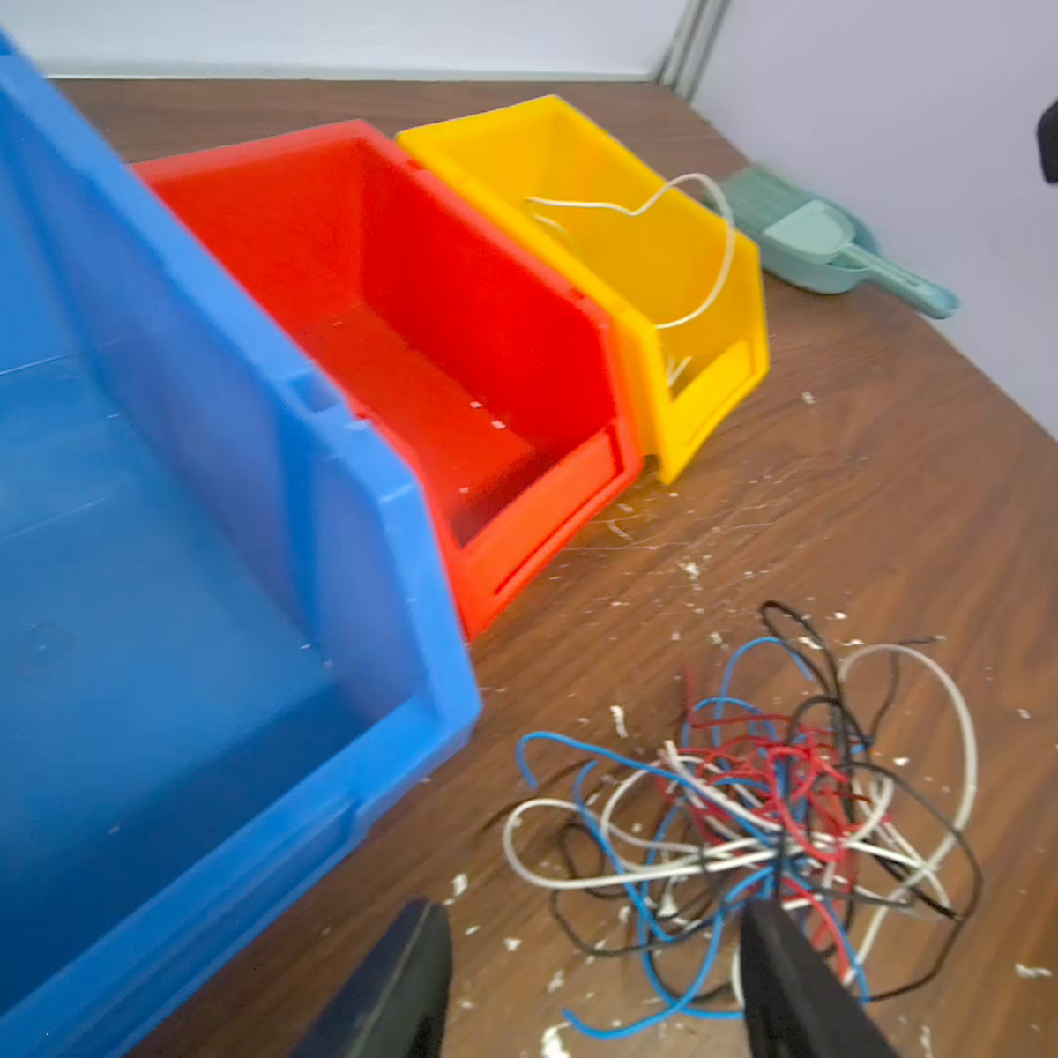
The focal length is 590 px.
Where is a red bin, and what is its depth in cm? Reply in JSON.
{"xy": [465, 350], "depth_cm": 29.4}
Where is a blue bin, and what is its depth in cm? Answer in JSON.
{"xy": [106, 674], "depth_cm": 19.3}
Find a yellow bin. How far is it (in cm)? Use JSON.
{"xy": [511, 156], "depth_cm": 32.1}
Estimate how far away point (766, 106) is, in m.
0.595
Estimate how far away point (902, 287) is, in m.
0.489
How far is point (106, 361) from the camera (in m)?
0.219
